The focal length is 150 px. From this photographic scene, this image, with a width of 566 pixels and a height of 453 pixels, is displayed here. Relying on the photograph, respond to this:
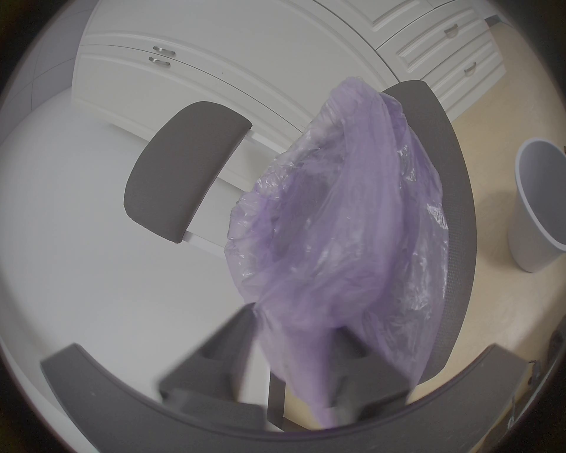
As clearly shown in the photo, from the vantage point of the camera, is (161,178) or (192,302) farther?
(192,302)

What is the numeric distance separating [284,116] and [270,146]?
6.76 inches

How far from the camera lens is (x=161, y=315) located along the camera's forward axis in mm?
449

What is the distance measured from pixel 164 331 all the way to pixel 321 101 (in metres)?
1.021

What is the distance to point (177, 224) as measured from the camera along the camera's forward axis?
296mm

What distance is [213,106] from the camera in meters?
0.336

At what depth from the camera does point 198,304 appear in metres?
0.564

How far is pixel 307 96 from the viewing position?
0.415m

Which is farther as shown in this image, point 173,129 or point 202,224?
point 202,224

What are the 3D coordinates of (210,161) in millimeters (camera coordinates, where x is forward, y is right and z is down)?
(332, -175, -160)

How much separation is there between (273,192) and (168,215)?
0.238 meters

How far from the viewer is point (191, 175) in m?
0.312

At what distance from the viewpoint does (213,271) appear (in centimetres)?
67.5

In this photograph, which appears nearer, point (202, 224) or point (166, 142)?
point (166, 142)

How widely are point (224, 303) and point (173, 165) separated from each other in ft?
1.961

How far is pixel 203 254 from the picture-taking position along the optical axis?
2.242ft

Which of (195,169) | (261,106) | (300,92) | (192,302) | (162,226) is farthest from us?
(192,302)

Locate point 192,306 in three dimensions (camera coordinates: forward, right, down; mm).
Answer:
(546, -382, 336)

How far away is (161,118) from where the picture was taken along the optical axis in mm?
450

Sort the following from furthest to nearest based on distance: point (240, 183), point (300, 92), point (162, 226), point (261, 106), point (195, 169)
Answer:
1. point (240, 183)
2. point (261, 106)
3. point (300, 92)
4. point (195, 169)
5. point (162, 226)

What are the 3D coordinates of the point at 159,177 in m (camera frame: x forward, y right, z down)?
(0.281, -0.280, -0.112)

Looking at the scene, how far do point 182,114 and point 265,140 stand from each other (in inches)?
9.71

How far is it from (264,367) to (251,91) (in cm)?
110.4
